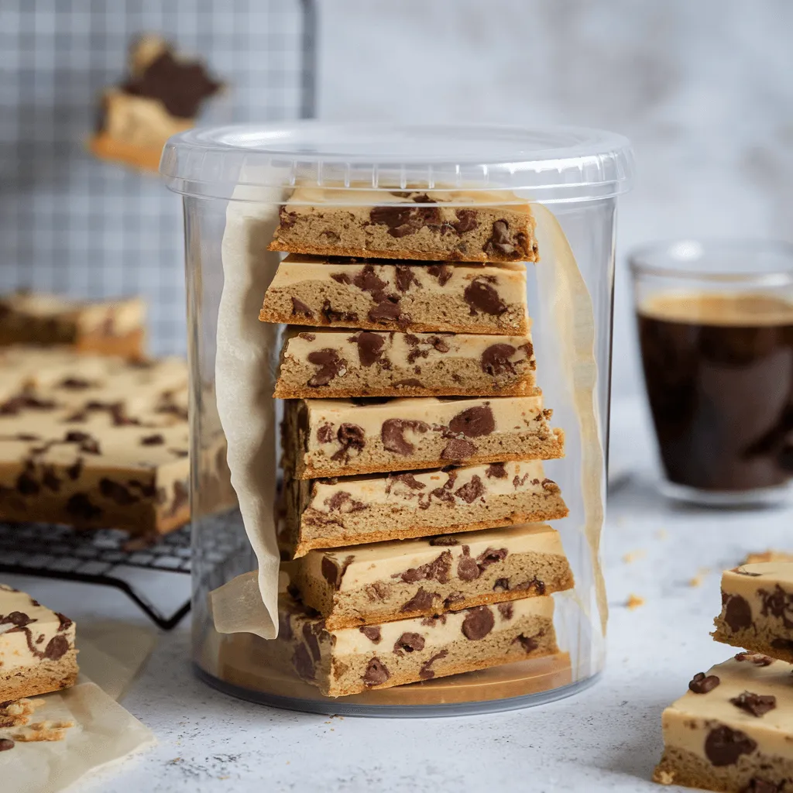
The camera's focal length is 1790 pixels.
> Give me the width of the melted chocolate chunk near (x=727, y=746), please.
12 millimeters
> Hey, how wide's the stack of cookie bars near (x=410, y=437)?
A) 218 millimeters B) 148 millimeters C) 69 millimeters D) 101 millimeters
C) 69 millimeters
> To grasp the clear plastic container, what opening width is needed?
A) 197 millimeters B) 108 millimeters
B) 108 millimeters
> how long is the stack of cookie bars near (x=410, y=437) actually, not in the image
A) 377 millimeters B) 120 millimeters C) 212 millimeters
B) 120 millimeters
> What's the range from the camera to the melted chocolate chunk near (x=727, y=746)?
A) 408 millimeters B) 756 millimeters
A) 408 millimeters
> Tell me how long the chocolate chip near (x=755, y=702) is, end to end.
11 millimeters
